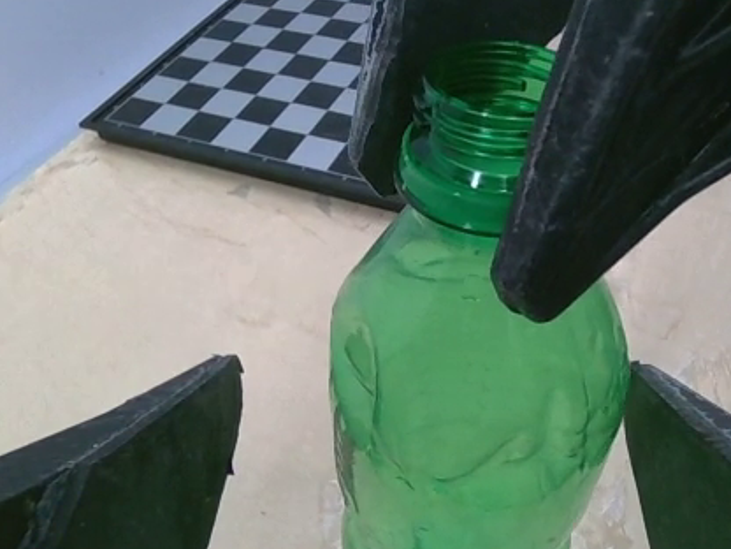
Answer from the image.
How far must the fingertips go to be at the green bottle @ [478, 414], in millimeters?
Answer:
39 millimeters.
